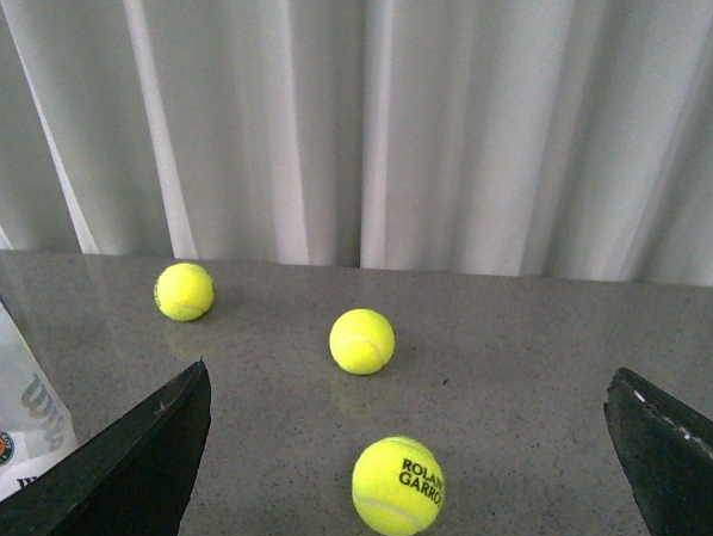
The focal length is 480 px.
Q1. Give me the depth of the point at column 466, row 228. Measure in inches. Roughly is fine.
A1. 27 inches

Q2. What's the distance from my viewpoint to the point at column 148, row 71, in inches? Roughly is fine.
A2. 22 inches

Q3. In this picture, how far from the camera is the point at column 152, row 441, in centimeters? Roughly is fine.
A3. 8 centimeters

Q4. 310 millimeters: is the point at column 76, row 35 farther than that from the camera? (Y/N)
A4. Y

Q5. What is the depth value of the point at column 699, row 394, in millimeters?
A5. 485 millimeters

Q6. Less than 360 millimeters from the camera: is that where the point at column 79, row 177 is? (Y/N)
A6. N

